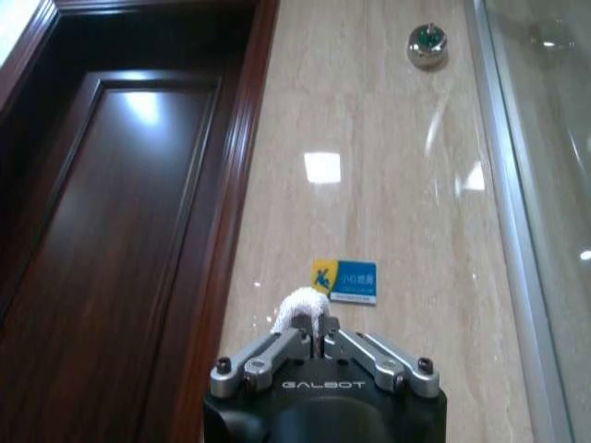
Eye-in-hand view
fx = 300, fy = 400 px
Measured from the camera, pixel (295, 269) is 56.9 cm away.
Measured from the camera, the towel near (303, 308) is 20.3 cm away.
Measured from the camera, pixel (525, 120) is 60.4 cm away.
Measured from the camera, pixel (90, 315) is 69.8 cm away.
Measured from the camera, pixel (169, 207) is 77.9 cm away.
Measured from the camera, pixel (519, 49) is 67.8 cm away.
